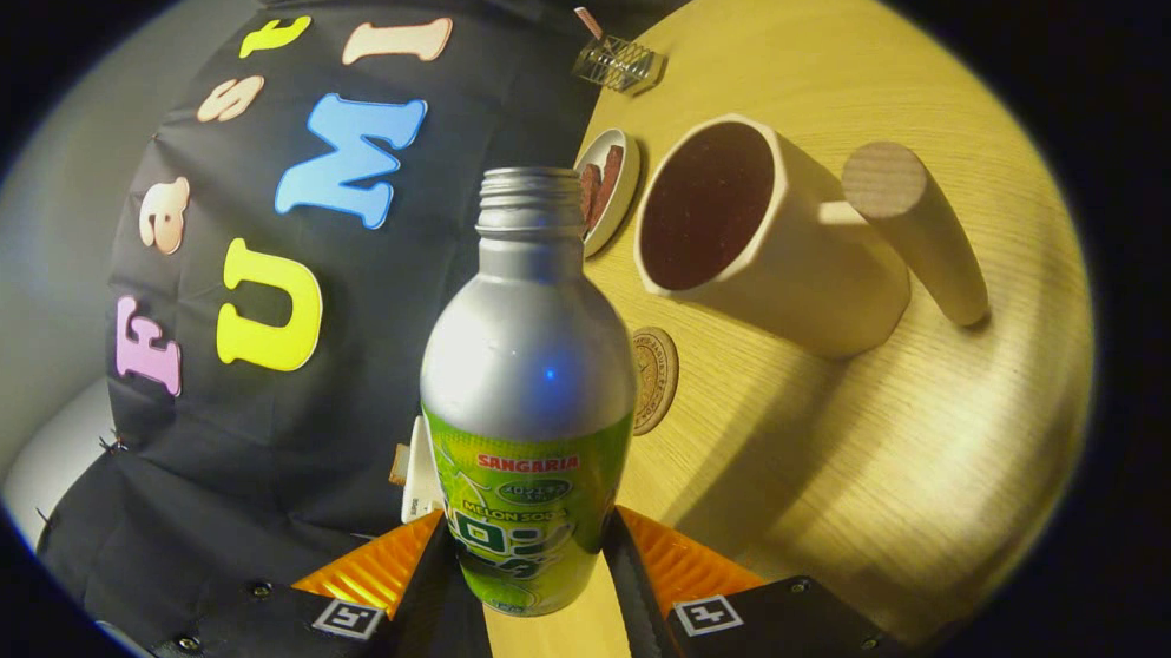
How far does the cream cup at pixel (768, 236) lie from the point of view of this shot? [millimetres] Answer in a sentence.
The z-distance from the camera to the cream cup at pixel (768, 236) is 84 millimetres.

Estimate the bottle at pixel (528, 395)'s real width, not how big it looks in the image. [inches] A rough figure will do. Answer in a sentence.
The real-world width of the bottle at pixel (528, 395) is close to 2 inches.

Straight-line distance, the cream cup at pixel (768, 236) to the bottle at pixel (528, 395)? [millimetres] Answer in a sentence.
The distance separating the cream cup at pixel (768, 236) and the bottle at pixel (528, 395) is roughly 79 millimetres.

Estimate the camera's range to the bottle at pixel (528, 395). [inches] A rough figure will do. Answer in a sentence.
From the lens, the bottle at pixel (528, 395) is about 3 inches away.

